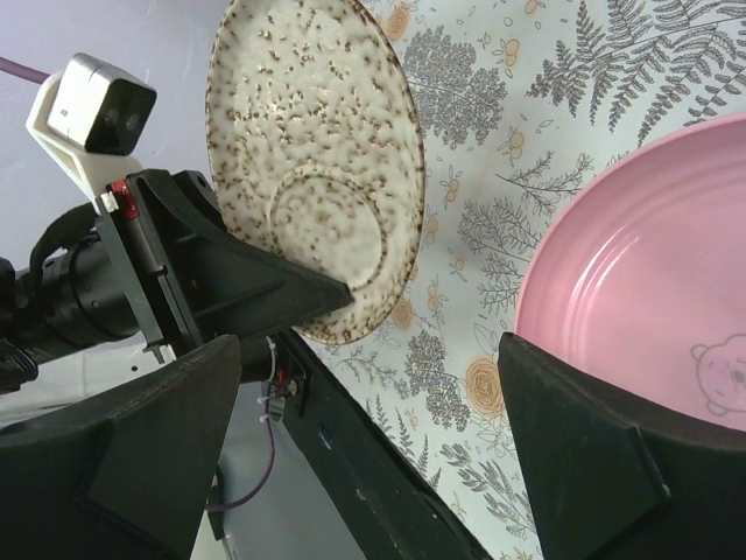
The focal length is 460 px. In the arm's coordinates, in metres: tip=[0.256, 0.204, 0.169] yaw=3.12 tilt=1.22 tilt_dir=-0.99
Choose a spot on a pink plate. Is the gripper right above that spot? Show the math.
Pink plate: pixel (633, 294)
Where the gripper would land: (610, 326)
Offset right in the image ~ 0.012 m
Offset up in the image ~ 0.016 m
Image right, in the arm's axes = (cos(yaw), sin(yaw)) = (cos(3.12), sin(3.12)) = (-1.000, 0.022)
Image up, in the arm's axes = (-sin(yaw), cos(yaw)) = (-0.022, -1.000)
Move = offset right * image right + offset up * image up = 0.012 * (-1.000, 0.022) + 0.016 * (-0.022, -1.000) = (-0.012, -0.016) m
Target = tip + move = (0.256, 0.204) + (-0.012, -0.016) = (0.244, 0.188) m
Length of the move = sqrt((-0.012)**2 + (-0.016)**2) = 0.02000 m
Lined up (within 0.02 m)? 0.02000 >= 0.02, so no
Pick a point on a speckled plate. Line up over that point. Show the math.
Speckled plate: pixel (315, 137)
Where the gripper would land: (610, 326)
Offset right in the image ~ -0.065 m
Offset up in the image ~ 0.089 m
Image right, in the arm's axes = (cos(yaw), sin(yaw)) = (cos(3.12), sin(3.12)) = (-1.000, 0.022)
Image up, in the arm's axes = (-sin(yaw), cos(yaw)) = (-0.022, -1.000)
Move = offset right * image right + offset up * image up = -0.065 * (-1.000, 0.022) + 0.089 * (-0.022, -1.000) = (0.063, -0.090) m
Target = tip + move = (0.256, 0.204) + (0.063, -0.090) = (0.319, 0.114) m
Length of the move = sqrt(0.063**2 + (-0.090)**2) = 0.110 m
Lined up to begin with (within 0.02 m)? 0.110 >= 0.02, so no
